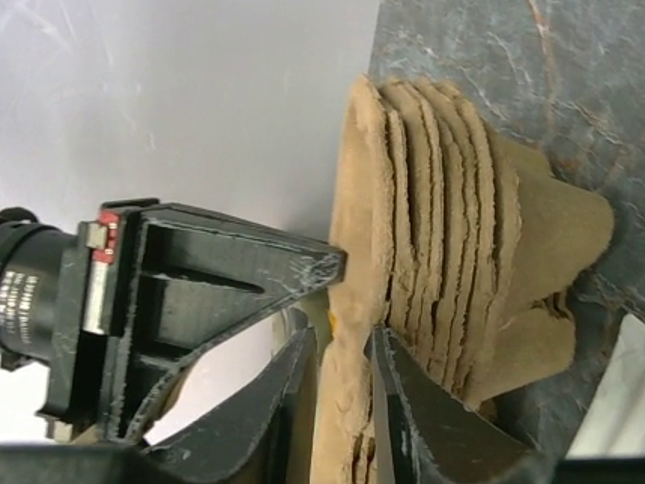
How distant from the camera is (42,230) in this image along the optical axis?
0.25m

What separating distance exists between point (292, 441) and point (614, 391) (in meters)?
0.14

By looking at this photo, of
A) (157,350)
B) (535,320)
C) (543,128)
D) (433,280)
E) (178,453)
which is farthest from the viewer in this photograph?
(157,350)

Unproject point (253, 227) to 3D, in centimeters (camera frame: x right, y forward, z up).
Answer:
(-2.7, 23.2, 0.5)

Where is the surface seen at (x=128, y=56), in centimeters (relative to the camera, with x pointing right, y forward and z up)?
(-12.1, 37.8, 11.6)

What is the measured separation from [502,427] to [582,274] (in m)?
0.09

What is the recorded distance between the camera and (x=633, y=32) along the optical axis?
167 millimetres

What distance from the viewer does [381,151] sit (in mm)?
147

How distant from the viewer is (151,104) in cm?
40.1

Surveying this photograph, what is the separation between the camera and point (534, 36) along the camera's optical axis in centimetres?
21.1

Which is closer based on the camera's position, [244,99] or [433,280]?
[433,280]

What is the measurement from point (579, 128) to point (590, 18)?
0.03m

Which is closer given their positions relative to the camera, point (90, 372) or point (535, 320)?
point (535, 320)

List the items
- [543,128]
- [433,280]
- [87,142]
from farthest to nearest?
[87,142] → [543,128] → [433,280]

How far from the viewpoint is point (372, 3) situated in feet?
1.17

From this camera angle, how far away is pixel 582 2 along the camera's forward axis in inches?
7.36

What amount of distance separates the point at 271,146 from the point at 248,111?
33 millimetres

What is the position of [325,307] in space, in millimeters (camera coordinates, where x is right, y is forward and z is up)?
(2, 412, -46)

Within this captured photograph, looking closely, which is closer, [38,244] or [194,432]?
[194,432]

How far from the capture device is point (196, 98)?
0.41 m

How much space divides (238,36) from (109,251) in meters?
0.21

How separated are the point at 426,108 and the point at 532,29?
0.299 ft

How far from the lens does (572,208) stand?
0.526 feet
